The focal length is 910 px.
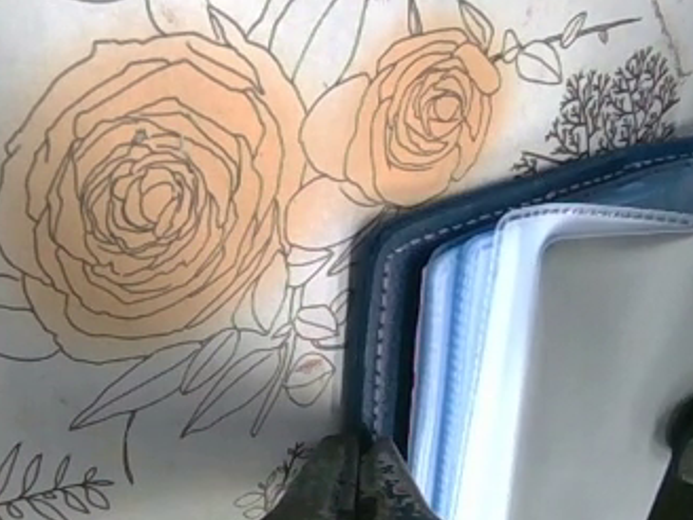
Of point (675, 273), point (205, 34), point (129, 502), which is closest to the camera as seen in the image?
point (205, 34)

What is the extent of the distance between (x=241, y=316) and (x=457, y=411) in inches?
1.73

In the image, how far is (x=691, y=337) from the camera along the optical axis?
162 millimetres

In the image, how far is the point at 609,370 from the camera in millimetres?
161

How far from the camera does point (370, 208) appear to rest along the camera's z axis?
130 millimetres

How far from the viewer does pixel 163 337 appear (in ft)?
0.38

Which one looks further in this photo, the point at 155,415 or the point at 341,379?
the point at 341,379

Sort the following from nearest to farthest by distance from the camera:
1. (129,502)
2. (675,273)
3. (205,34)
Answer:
(205,34) < (129,502) < (675,273)

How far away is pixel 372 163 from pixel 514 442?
59 millimetres

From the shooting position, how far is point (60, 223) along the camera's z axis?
10.2 cm

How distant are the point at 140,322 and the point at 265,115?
0.098 ft

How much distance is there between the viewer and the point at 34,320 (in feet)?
0.34

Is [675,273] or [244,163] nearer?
[244,163]

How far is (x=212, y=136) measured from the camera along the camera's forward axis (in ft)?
0.36

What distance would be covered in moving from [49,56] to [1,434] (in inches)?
1.78

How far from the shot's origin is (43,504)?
11.6cm

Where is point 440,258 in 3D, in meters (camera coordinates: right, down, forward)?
(0.014, 0.000, 0.137)

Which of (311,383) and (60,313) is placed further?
(311,383)

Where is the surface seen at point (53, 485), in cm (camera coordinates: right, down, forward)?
(-3.8, 2.9, 11.6)

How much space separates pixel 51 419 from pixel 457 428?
0.07m

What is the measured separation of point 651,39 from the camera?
0.15 metres

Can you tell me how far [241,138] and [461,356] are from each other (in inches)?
2.08

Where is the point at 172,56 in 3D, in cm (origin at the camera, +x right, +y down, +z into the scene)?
(-1.9, -2.2, 10.2)
